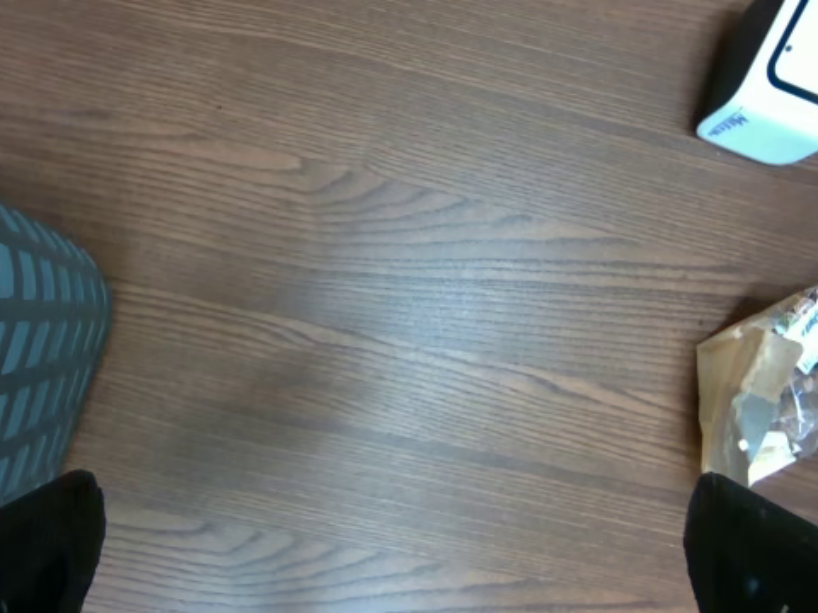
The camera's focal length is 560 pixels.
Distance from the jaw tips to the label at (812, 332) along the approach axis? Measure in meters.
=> 0.291 m
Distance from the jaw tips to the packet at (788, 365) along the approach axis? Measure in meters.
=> 0.277 m
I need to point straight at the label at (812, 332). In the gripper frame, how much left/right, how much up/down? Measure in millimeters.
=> right: 317 mm, down: 125 mm
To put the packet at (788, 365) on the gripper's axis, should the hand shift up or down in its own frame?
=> down
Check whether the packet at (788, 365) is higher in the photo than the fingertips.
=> yes
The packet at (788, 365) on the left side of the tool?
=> no
